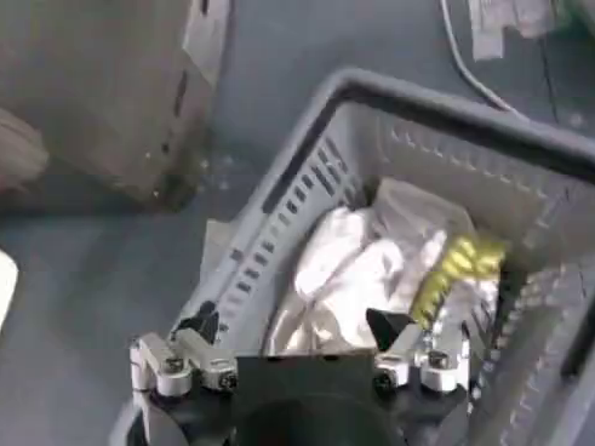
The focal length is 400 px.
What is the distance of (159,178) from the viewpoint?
67.5 cm

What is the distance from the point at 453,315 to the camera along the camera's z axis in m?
0.474

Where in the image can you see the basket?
(290,232)

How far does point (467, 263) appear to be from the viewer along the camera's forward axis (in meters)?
0.491

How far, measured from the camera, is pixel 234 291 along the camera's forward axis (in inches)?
16.85

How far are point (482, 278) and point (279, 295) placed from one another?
0.248m

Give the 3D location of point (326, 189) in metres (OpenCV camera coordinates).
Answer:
(0.037, -0.043, 0.522)

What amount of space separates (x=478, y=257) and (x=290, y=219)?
23.5 cm

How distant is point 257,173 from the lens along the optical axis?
2.392ft

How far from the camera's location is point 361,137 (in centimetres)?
51.6

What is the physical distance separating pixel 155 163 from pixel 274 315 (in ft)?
1.107

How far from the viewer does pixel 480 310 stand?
1.580 ft

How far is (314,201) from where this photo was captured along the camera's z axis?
50.7 cm

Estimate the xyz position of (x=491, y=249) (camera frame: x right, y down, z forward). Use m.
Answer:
(0.240, 0.032, 0.505)
